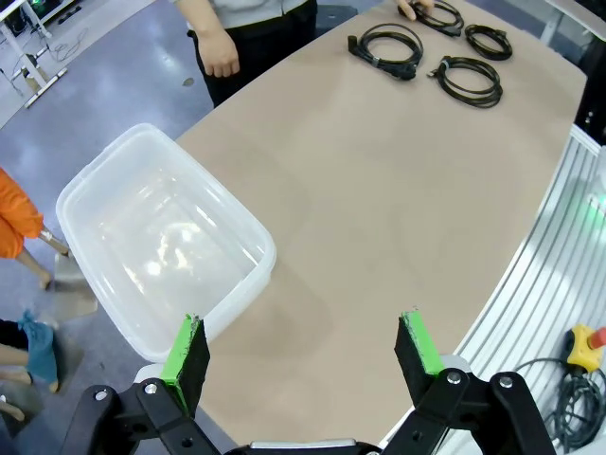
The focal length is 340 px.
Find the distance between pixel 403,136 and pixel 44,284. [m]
1.827 meters.
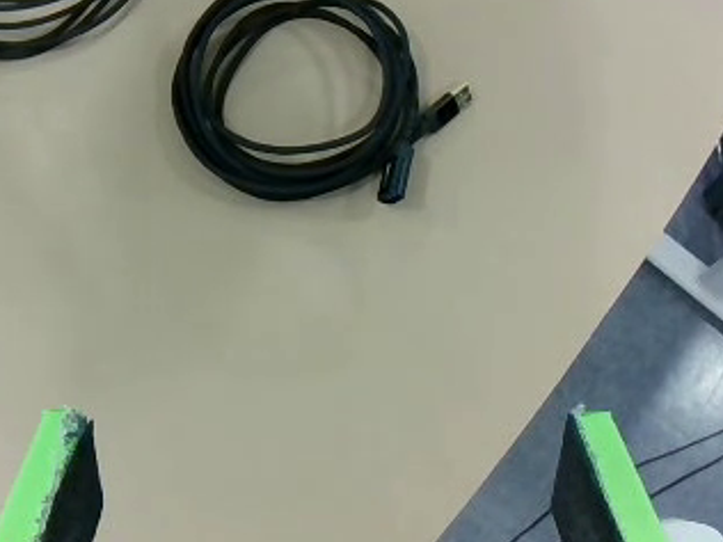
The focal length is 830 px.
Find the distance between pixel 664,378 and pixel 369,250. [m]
1.065 meters.
